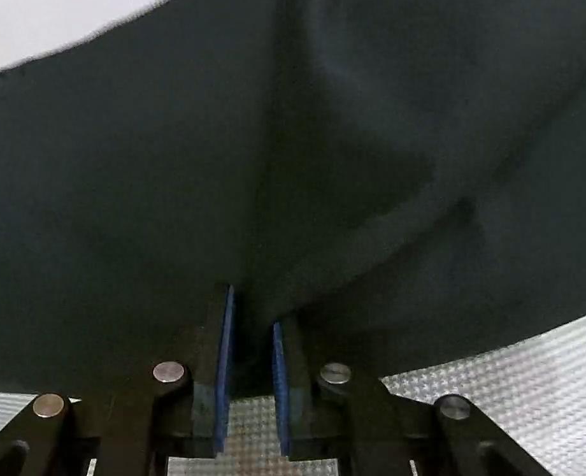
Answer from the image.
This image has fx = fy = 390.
Give me the range from the camera to the spot at pixel x=570, y=46. (Unit: inches) Roughly is fine.
Answer: About 4 inches from the camera.
When you look at this picture and think about how far things are from the camera, which would you say is nearer, the spot at pixel x=359, y=111 or the spot at pixel x=355, y=419?
Answer: It's the spot at pixel x=355, y=419.
how far away is the spot at pixel x=514, y=272 from the camera in this shot
(Unit: inches) Roughly is fine.
Answer: That's 4 inches.
